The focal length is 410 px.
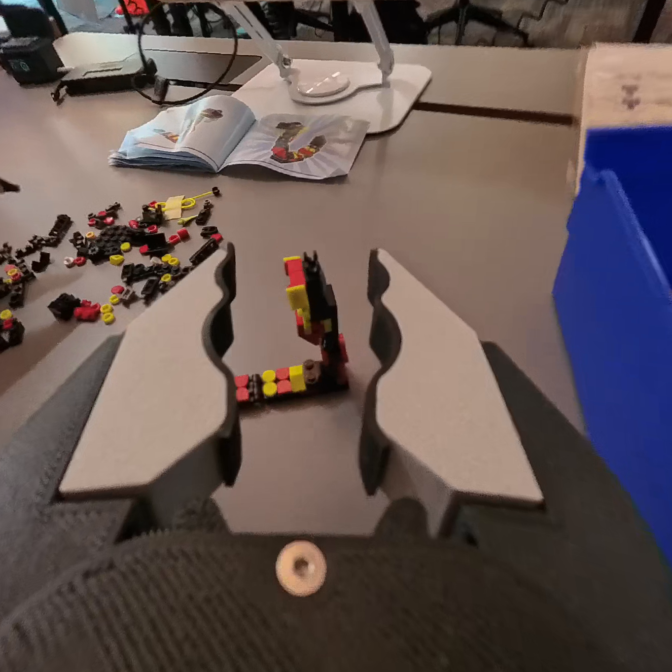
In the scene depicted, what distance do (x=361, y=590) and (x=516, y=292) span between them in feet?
0.82

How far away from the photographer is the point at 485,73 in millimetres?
452

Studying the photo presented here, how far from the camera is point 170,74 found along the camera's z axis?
21.48 inches

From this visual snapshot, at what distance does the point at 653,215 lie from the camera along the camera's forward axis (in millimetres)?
218

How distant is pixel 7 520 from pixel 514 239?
310 millimetres

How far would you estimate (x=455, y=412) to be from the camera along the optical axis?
79 mm

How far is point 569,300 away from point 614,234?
6.9 centimetres

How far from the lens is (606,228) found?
0.18m

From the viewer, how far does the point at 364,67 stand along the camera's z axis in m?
0.48

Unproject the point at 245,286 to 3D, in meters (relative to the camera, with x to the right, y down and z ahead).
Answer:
(-0.067, -0.038, 0.290)

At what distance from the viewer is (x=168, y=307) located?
0.321 feet

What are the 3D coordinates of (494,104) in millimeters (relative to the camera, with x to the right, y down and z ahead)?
(162, -242, 408)

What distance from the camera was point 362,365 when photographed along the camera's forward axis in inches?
9.76

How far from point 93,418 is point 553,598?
74mm

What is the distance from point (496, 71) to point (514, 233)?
0.923ft

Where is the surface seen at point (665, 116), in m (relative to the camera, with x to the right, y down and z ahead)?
(0.292, -0.198, 0.366)

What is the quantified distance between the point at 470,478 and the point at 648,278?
11.7 cm

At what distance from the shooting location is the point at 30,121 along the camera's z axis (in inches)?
19.49
